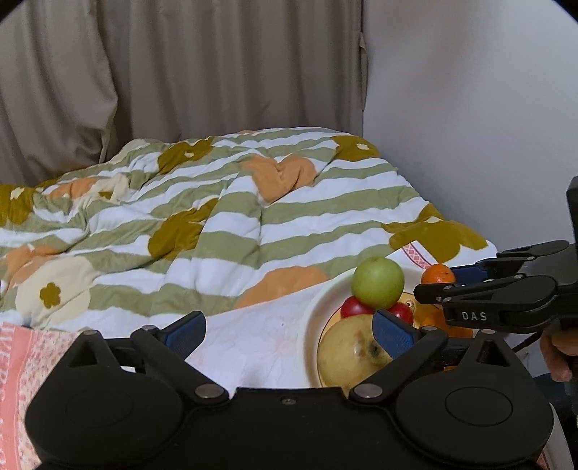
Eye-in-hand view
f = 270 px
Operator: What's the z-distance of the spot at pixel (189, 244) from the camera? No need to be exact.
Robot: 57 centimetres
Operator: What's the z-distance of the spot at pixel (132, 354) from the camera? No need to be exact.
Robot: 9 centimetres
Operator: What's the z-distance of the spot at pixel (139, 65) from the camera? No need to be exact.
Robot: 78 centimetres
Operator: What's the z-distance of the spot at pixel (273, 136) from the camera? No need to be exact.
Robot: 103 centimetres
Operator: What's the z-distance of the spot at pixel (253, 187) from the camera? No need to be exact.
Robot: 69 centimetres
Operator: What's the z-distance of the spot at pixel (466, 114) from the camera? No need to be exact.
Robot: 61 centimetres
